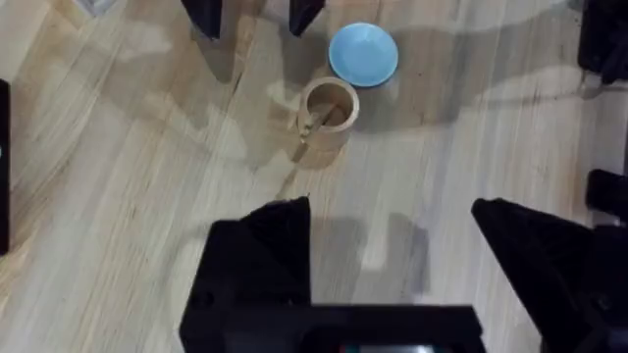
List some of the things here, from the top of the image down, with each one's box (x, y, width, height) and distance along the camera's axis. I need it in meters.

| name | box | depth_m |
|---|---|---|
| light blue plate | [329, 23, 69, 64] | 0.409 |
| wooden cup | [297, 77, 62, 74] | 0.385 |

